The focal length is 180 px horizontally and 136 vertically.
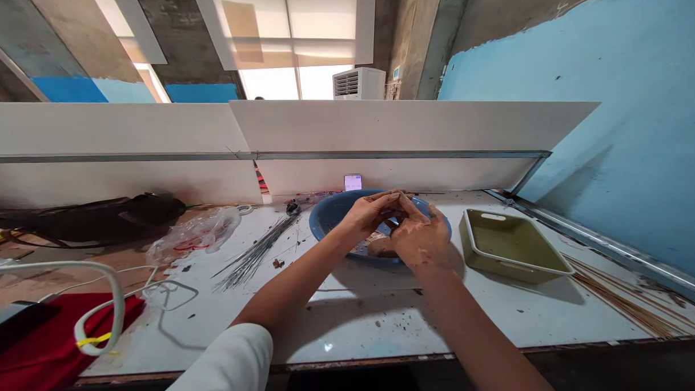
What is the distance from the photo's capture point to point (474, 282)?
0.46 metres

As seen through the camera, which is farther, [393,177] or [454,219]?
[393,177]

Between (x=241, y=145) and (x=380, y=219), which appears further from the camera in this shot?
(x=241, y=145)

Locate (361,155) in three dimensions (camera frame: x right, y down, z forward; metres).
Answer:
(0.052, -0.210, 0.693)

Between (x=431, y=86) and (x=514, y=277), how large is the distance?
2.16 m

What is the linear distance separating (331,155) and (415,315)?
0.65 metres

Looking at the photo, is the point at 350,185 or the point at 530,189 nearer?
the point at 350,185

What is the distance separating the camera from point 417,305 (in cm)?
39.7

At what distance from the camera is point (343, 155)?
2.235ft

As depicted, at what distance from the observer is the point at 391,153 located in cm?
71.0

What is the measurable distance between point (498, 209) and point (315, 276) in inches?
35.38

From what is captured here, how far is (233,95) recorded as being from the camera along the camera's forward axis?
3.47 meters

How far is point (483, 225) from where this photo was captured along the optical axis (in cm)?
63.4

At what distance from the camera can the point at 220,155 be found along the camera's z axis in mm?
683

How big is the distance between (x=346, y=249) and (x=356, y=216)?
0.282ft

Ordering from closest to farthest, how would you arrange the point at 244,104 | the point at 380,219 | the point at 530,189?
the point at 380,219 → the point at 244,104 → the point at 530,189

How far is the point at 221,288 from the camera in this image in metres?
0.43

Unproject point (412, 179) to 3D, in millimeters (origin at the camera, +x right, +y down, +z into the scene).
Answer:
(333, -106, 919)

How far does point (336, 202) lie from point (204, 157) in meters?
0.58

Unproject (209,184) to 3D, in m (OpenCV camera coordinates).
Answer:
(-0.616, -0.066, 0.768)

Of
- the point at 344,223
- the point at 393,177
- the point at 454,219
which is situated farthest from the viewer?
the point at 393,177

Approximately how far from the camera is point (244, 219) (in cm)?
71.2

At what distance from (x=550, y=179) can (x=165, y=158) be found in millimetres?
1859
